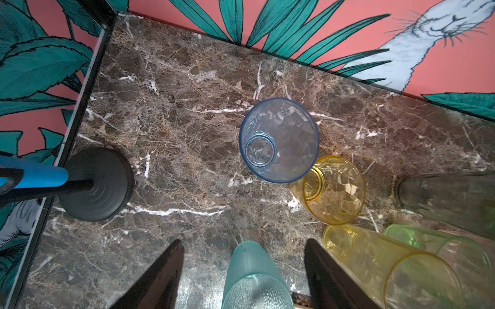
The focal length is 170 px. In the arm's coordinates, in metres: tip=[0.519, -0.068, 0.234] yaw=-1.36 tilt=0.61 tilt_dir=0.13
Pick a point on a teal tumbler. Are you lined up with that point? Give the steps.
Teal tumbler: at (254, 273)
Where the gripper would land if lowered straight down: (233, 198)
Gap right in the picture ≈ 0.022 m
Gap up in the picture ≈ -0.062 m
Picture right, in the arm's axes = (cos(yaw), sin(yaw)) = (cos(-1.36), sin(-1.36)) = (0.209, -0.978)
Picture up, in the arm's axes = (-sin(yaw), cos(yaw)) = (0.978, 0.209)
Move = gap right × picture right + gap up × picture up = 0.022 × (0.209, -0.978) + (-0.062) × (0.978, 0.209) = (-0.056, -0.034) m
Target = tip + move = (0.519, -0.068) + (-0.056, -0.034) = (0.463, -0.102) m
Length of the move = √((-0.056)² + (-0.034)²) = 0.066 m
Lined up (within 0.02 m)? 0.066 ≥ 0.02, so no
